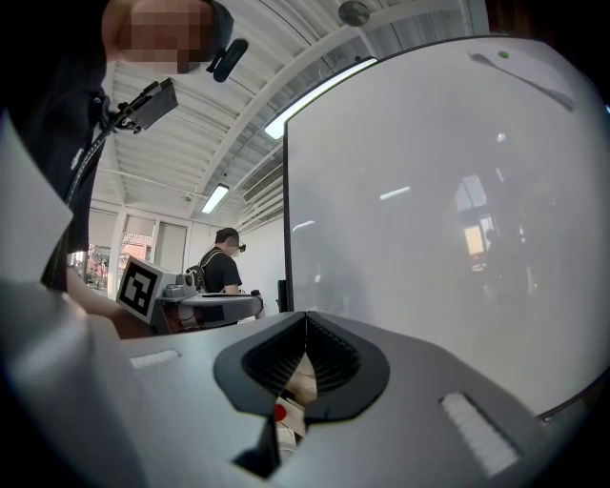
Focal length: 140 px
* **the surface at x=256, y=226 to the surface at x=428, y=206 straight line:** 3.70 meters
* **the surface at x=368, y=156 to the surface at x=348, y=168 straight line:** 0.05 meters
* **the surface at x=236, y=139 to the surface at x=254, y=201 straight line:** 1.45 meters
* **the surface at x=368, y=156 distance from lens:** 0.24 meters
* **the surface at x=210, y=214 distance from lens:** 3.29 meters
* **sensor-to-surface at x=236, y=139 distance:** 1.53 meters
